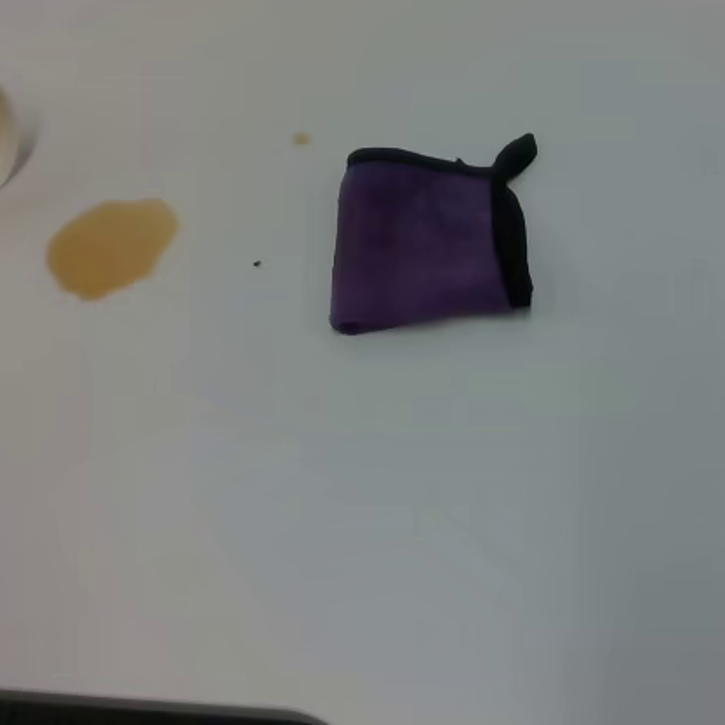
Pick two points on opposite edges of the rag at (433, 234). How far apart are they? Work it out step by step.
Actual span ≈ 10.3 cm
Endpoints: (336, 243), (523, 227)
Span in pixels = √((523 - 336)² + (243 - 227)²) = 188 px
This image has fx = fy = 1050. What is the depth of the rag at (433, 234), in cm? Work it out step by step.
Depth = focal length × actual span / span in pixels = 1050 × 10.3 / 188 = 57.5 cm
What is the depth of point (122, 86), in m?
0.655
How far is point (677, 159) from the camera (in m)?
0.625
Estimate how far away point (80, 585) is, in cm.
49.2
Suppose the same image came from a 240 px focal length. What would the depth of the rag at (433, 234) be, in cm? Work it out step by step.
Depth = focal length × actual span / span in pixels = 240 × 10.3 / 188 = 13.1 cm
